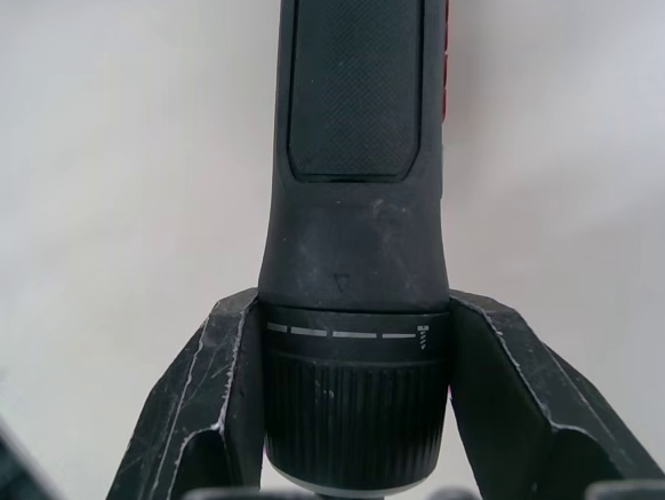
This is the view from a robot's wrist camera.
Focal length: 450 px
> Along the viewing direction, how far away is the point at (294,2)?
8.2 cm.
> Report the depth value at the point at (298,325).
7.8 cm.
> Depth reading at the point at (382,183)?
7.8 cm.
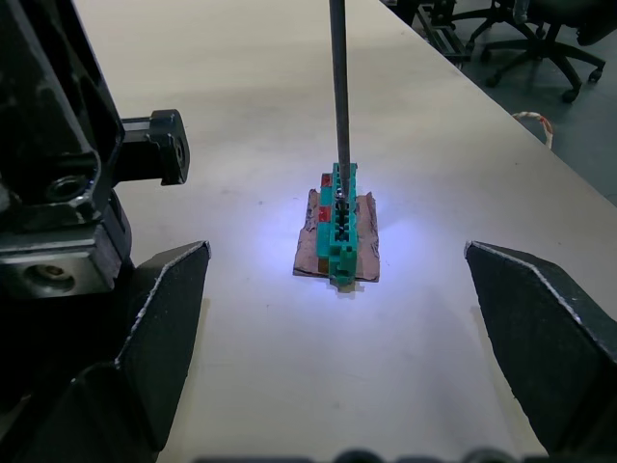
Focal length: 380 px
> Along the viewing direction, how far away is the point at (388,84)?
22.8 cm.
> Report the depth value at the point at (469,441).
9.0 cm.
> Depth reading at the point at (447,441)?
9.0 cm.
